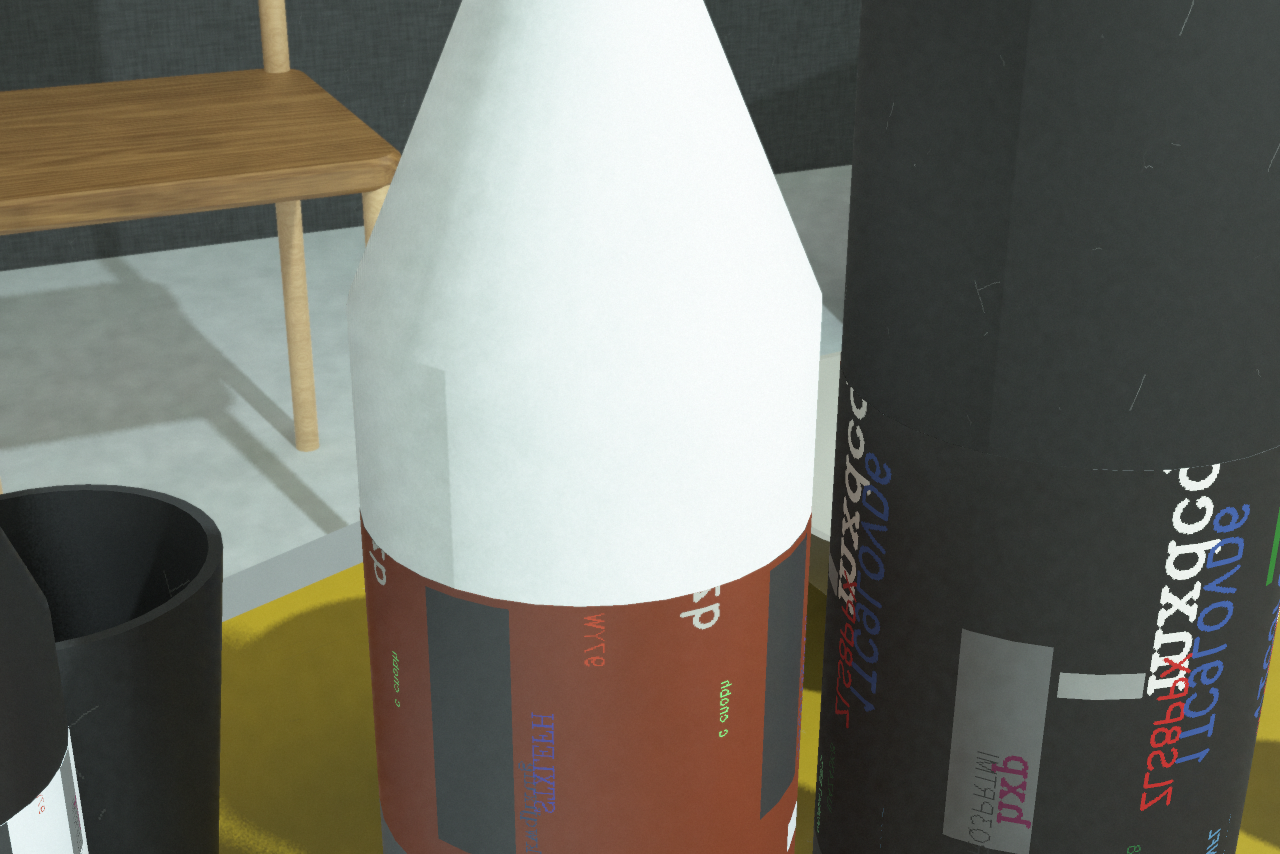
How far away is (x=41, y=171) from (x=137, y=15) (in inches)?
46.13

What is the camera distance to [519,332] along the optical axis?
0.24 metres

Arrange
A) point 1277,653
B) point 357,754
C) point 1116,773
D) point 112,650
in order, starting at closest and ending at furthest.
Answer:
point 1116,773 < point 112,650 < point 357,754 < point 1277,653

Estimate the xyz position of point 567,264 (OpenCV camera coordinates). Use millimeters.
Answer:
(-10, -23, 244)

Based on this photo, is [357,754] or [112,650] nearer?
[112,650]

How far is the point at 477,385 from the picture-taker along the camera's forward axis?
0.25m

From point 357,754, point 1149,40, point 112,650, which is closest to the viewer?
point 1149,40

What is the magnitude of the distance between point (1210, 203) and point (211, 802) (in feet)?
0.81

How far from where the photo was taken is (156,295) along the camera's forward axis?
2591 millimetres

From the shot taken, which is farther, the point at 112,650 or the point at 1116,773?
the point at 112,650

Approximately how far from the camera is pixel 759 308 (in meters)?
0.26

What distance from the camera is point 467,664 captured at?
10.55 inches

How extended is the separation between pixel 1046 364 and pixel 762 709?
74 mm

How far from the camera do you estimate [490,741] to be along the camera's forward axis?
0.892 ft

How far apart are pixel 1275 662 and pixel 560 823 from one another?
32.5 centimetres

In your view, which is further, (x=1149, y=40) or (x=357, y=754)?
(x=357, y=754)

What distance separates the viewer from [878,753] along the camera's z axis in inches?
13.24

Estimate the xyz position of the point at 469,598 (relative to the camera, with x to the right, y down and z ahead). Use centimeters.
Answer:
(-2.6, 2.6, 26.3)

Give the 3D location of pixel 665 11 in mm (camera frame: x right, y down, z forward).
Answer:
(4, -59, 247)

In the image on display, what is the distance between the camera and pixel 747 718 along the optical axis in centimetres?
28.0

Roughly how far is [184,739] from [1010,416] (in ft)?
0.61

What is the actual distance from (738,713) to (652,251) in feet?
0.26

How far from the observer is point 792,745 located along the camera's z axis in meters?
0.30
